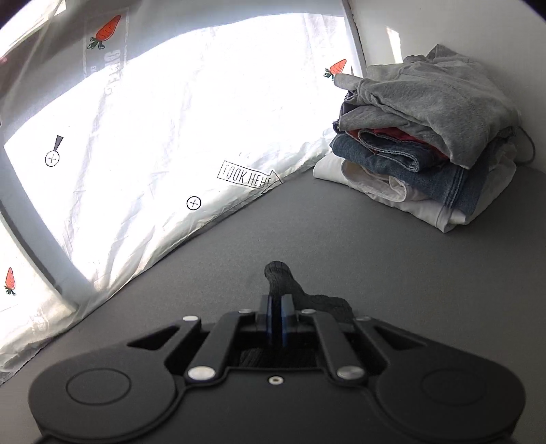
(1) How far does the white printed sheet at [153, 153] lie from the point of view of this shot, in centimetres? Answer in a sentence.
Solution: The white printed sheet at [153, 153] sits 38.0 cm from the camera.
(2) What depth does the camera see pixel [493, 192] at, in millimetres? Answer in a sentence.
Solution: Along the camera's viewing axis, pixel [493, 192] is 295 mm out.
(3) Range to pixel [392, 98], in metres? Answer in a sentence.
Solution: The distance between the lens and pixel [392, 98] is 0.247 m.
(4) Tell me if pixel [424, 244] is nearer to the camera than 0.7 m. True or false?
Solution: true
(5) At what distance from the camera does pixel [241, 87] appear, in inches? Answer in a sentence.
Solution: From the viewpoint of this photo, pixel [241, 87] is 16.6 in away.
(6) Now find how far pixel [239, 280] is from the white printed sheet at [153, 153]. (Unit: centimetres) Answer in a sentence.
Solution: The straight-line distance between the white printed sheet at [153, 153] and pixel [239, 280] is 25.8 cm.
